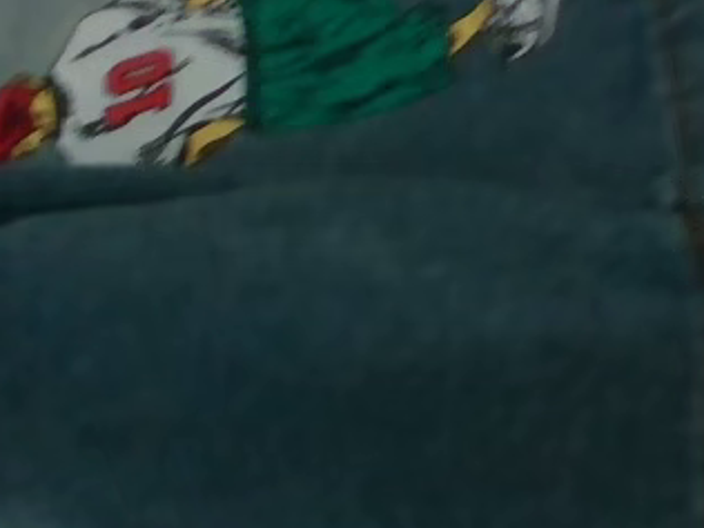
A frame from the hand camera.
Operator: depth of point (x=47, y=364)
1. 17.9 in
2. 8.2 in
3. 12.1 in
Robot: 3
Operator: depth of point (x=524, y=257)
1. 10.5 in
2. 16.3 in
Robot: 1
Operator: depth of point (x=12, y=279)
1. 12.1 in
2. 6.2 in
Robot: 1
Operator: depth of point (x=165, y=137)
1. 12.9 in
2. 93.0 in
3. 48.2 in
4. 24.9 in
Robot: 1
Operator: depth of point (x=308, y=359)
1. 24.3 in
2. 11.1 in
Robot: 2
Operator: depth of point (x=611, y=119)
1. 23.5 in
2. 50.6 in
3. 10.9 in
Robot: 3
